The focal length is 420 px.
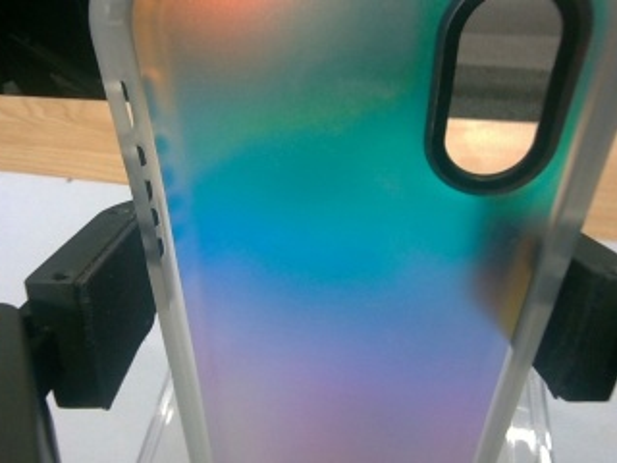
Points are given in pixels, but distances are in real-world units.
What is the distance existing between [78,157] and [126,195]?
3.75 inches

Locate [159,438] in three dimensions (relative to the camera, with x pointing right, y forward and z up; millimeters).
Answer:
(-66, 180, -91)

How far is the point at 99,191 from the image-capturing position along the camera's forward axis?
0.267m

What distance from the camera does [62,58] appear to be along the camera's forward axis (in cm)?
127.3

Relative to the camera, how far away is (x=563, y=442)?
0.537 feet

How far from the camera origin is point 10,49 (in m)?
1.205

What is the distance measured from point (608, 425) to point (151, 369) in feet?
0.635

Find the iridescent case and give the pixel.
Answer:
[342,269]

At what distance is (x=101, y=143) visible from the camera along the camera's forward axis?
32.6cm

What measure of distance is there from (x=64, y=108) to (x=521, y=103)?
118.3 cm

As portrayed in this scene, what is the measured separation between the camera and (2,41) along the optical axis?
1.189 metres

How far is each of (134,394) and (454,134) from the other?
0.246 meters

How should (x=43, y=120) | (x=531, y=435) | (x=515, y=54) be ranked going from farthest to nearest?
(x=515, y=54)
(x=43, y=120)
(x=531, y=435)

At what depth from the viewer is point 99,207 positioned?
0.260 meters

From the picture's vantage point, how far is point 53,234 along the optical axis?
0.252 m

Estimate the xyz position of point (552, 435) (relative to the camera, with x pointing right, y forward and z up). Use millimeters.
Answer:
(94, 166, -79)

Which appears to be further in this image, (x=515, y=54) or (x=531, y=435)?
(x=515, y=54)
